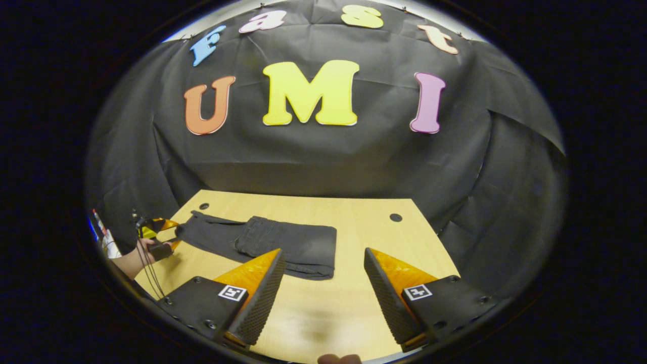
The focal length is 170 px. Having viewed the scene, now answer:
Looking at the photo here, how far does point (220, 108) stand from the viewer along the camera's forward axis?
0.505 metres

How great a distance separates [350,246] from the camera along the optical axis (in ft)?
1.565

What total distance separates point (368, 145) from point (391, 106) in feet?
0.671

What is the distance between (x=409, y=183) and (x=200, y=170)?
1032 mm

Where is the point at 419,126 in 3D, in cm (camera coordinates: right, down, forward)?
(39.4, -28.0, 54.5)

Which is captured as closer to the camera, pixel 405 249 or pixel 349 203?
pixel 405 249

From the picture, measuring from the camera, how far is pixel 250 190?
29.01 inches

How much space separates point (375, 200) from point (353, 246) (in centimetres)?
32.8

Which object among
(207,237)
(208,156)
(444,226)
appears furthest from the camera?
(444,226)

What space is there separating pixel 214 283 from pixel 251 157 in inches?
25.36

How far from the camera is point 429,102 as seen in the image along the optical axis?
0.479m

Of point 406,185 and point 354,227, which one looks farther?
point 406,185

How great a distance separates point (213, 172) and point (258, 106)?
1.357ft

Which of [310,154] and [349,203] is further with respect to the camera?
[349,203]

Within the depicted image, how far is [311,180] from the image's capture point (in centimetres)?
68.8

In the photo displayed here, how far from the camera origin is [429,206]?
754 mm

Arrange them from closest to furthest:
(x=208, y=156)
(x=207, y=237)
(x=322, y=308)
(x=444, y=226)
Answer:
(x=322, y=308), (x=207, y=237), (x=208, y=156), (x=444, y=226)

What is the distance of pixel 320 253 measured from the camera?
43.8 centimetres

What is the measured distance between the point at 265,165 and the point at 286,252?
0.406 m

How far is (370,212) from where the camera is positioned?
654mm

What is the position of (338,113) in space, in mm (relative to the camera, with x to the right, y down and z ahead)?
(54, -299, 532)

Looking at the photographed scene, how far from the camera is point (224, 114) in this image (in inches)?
20.52

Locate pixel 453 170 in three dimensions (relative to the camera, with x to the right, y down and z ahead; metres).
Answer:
(0.668, -0.092, 0.640)
